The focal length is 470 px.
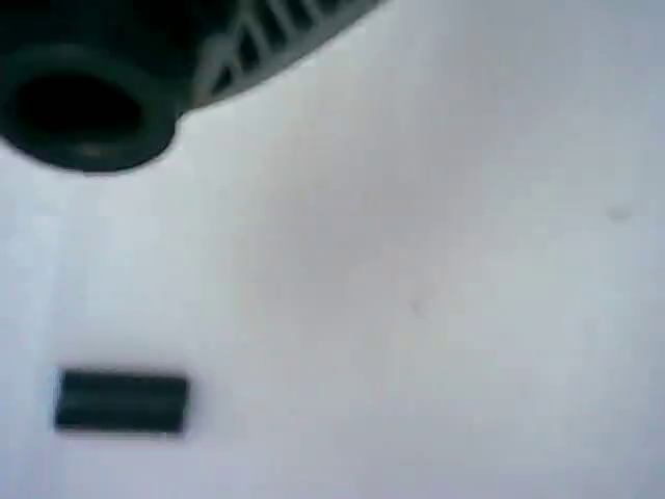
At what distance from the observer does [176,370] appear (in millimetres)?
273

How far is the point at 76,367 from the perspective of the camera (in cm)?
27.4

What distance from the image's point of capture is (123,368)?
27.3 centimetres

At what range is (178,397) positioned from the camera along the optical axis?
26.8 cm

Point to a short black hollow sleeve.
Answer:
(81,102)
